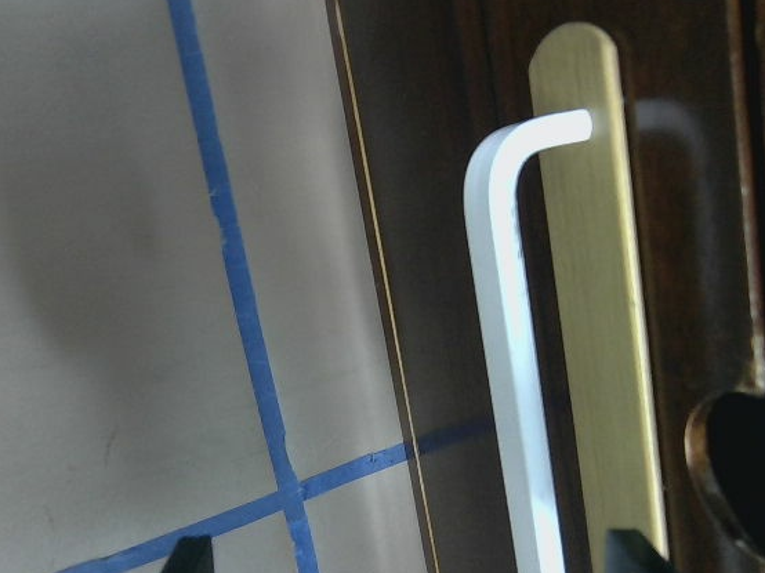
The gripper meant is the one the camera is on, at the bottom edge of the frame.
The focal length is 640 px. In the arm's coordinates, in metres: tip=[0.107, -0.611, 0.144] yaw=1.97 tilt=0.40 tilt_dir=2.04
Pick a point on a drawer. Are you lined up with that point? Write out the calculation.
Drawer: at (696, 189)
Spot straight below the gripper: (258, 417)
Offset right in the image ≈ 0.050 m
Offset up in the image ≈ 0.085 m
Image right, in the arm's axes = (cos(yaw), sin(yaw)) = (cos(1.97), sin(1.97)) = (-0.389, 0.921)
Image up, in the arm's axes = (-sin(yaw), cos(yaw)) = (-0.921, -0.389)
Move = offset right × image right + offset up × image up = 0.050 × (-0.389, 0.921) + 0.085 × (-0.921, -0.389) = (-0.098, 0.013) m
New position = tip + move = (0.107, -0.611) + (-0.098, 0.013) = (0.009, -0.598) m
Distance to move = √((-0.098)² + 0.013²) = 0.099 m
Lined up (within 0.02 m)? 0.099 ≥ 0.02, so no
